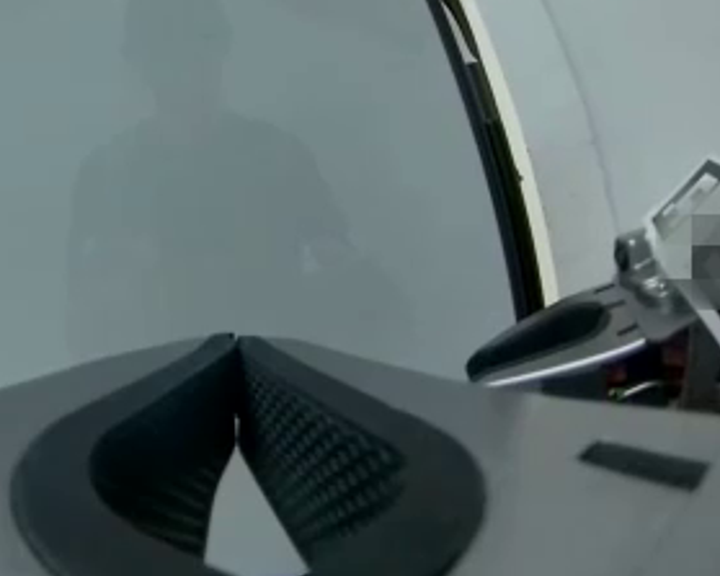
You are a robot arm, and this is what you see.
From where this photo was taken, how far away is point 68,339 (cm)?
about 19.0 centimetres
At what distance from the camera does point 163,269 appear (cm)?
about 21.9 centimetres
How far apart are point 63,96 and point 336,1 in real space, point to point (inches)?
about 9.7 inches
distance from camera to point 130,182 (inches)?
about 7.9 inches
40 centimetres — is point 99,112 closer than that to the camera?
yep
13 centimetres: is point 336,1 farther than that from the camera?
yep
